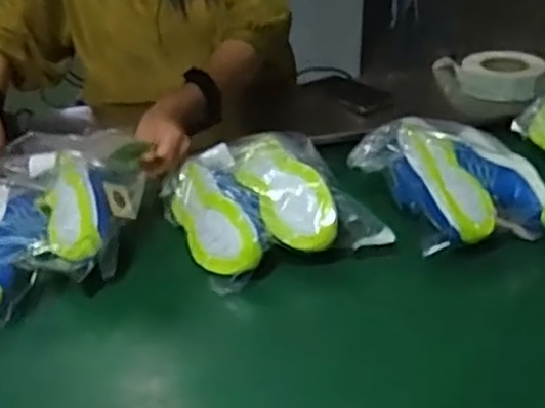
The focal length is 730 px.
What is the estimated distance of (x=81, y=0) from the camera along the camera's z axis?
1.202 m

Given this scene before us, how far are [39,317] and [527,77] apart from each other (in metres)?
0.803

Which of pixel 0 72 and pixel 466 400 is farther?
pixel 0 72

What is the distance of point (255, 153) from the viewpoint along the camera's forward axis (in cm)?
91.8

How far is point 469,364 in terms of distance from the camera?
831mm

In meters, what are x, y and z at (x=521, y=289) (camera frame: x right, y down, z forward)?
(0.292, 0.101, 0.840)

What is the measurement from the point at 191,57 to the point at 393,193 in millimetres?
458

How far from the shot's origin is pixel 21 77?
47.15 inches

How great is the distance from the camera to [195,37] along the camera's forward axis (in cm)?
117.8

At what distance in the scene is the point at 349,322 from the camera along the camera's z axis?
83.4cm

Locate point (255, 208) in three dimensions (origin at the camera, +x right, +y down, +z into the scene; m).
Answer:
(-0.020, 0.005, 0.871)

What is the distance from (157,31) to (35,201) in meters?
0.433

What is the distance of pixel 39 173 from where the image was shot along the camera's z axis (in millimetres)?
889

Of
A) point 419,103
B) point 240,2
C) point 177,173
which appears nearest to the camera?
point 177,173

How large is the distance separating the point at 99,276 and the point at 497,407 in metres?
0.469

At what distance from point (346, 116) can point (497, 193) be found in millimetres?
355

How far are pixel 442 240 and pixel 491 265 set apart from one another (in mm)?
91

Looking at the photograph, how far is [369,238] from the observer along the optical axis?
0.838 metres

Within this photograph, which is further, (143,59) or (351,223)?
(143,59)

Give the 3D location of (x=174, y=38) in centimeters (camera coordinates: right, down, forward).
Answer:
(-15.9, -27.0, 118.7)

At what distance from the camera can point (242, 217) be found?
2.630ft

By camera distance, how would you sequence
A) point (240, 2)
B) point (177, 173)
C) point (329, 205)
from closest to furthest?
point (329, 205), point (177, 173), point (240, 2)

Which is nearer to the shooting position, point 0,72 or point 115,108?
point 0,72
